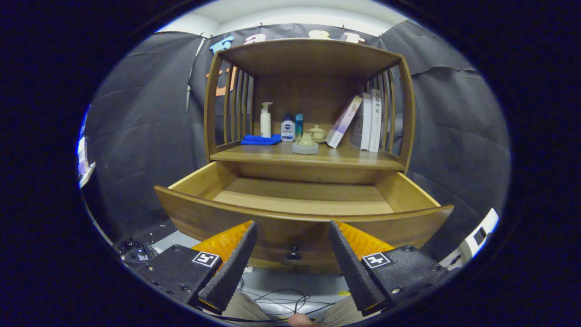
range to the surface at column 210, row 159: 36.3 cm
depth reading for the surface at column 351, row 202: 36.6 cm
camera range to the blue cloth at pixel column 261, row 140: 54.3 cm
